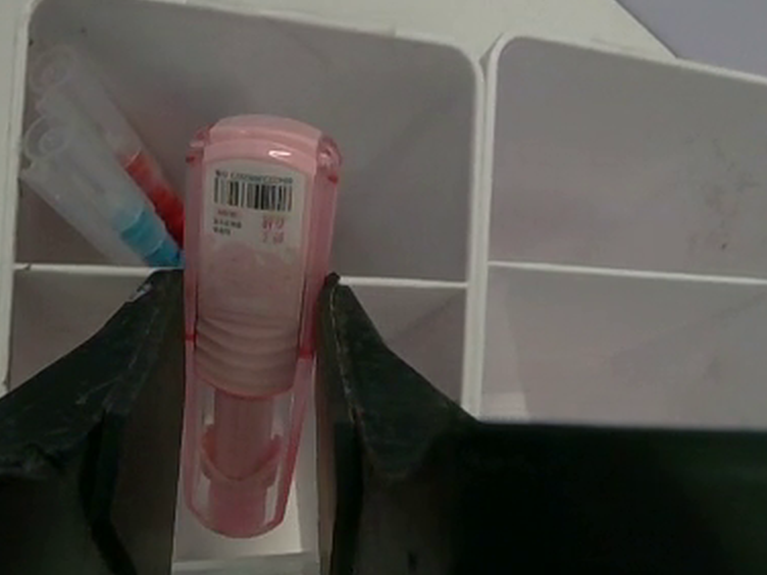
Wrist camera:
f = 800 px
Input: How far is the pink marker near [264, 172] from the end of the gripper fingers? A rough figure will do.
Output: 0.03 m
